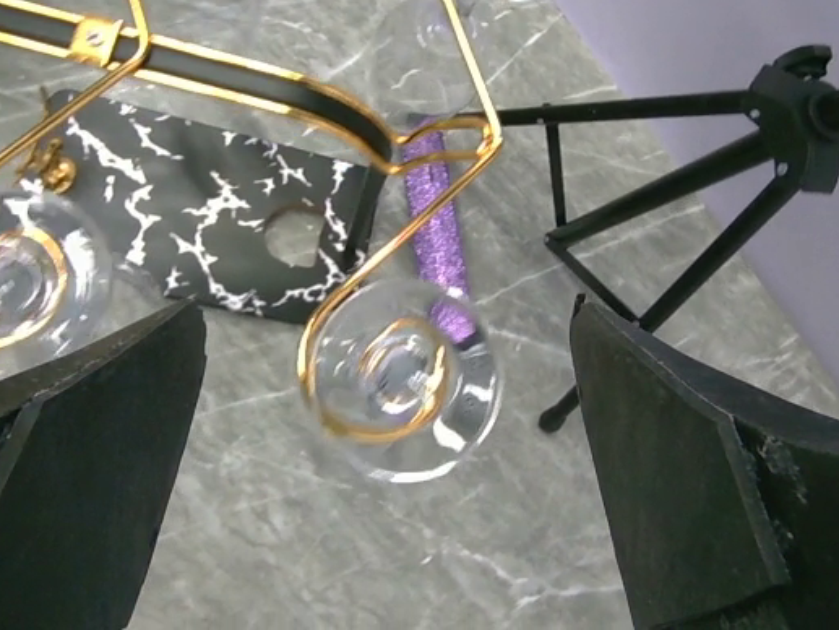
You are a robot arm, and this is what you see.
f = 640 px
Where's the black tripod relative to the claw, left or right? right
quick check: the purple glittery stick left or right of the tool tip right
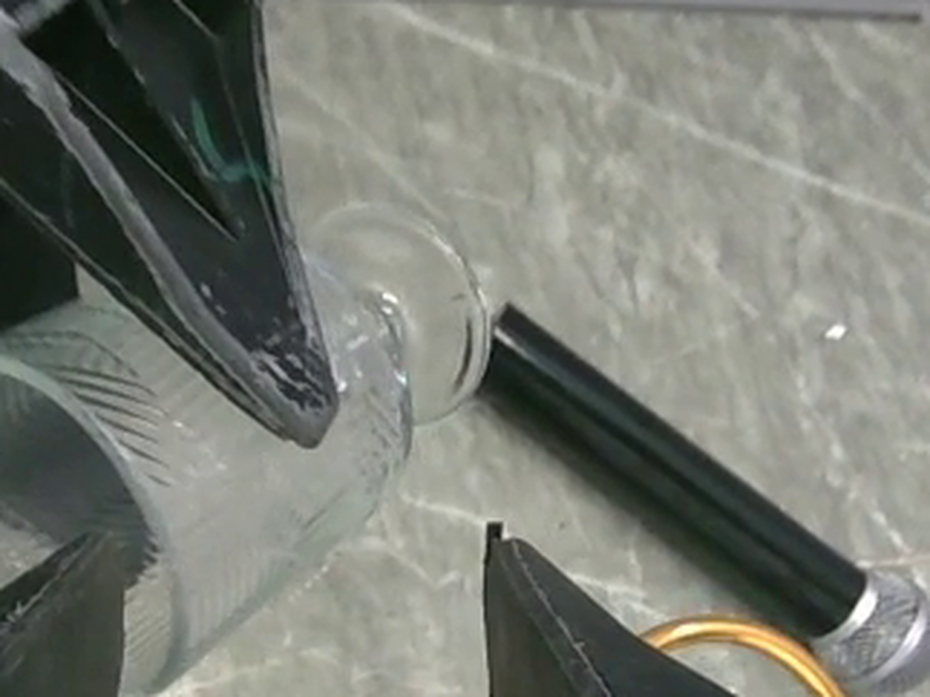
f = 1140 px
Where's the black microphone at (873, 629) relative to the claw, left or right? right
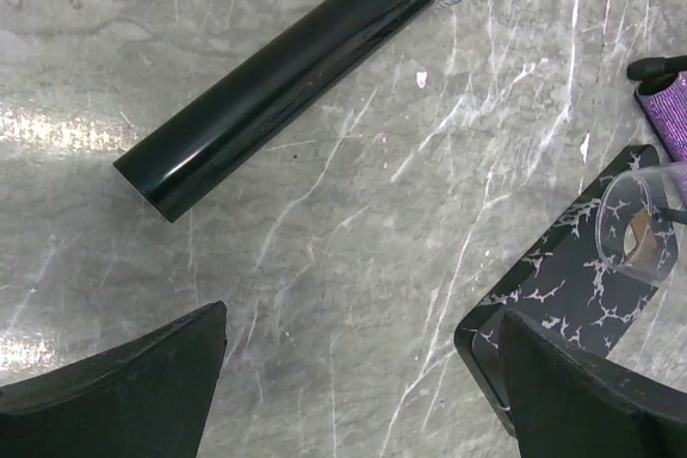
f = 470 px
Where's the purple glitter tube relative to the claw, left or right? right
